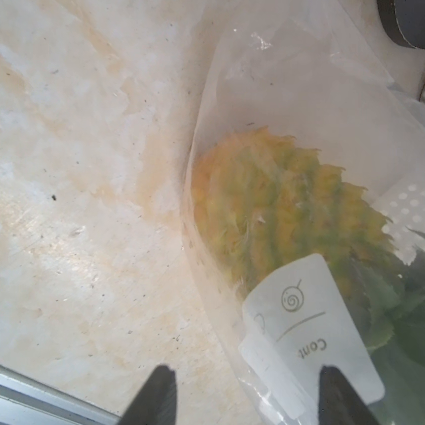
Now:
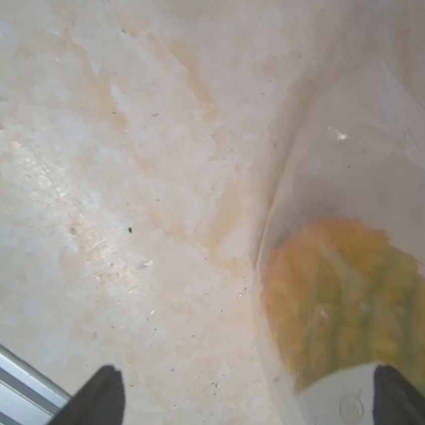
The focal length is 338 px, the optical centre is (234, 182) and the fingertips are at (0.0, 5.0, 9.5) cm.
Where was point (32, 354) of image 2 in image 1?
out of view
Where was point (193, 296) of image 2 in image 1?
[135, 255]
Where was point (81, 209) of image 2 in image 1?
out of view
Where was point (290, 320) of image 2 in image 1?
[228, 234]
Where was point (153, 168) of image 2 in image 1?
[65, 129]
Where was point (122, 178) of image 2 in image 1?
[33, 144]
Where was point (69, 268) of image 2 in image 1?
out of view
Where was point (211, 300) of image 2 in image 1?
[155, 256]
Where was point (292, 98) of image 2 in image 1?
[196, 41]
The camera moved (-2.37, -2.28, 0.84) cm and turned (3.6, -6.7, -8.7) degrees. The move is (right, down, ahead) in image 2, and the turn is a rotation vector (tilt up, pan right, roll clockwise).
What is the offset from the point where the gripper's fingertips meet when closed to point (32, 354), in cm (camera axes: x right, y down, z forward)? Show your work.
Same point in image 1: out of view, so can't triangulate
Depth by eye: about 24.8 cm
Right of the camera: about -15.0 cm
Down from the camera: about 11.8 cm
From the fingertips = (right, down, depth) - fingertips = (-15.0, 11.8, 24.8) - (0.0, 5.0, 9.5) = (-15.0, 6.8, 15.3) cm
If I closed now, would that point be between the fingertips? no
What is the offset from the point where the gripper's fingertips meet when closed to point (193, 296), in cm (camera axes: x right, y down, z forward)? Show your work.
Same point in image 1: (135, 255)
Lens distortion: small, but non-square pixels can throw off triangulation
Depth by eye: about 27.0 cm
Right of the camera: about -3.4 cm
Down from the camera: about 8.5 cm
From the fingertips = (right, down, depth) - fingertips = (-3.4, 8.5, 27.0) - (0.0, 5.0, 9.5) = (-3.4, 3.5, 17.5) cm
If I closed now, would that point be between the fingertips? no
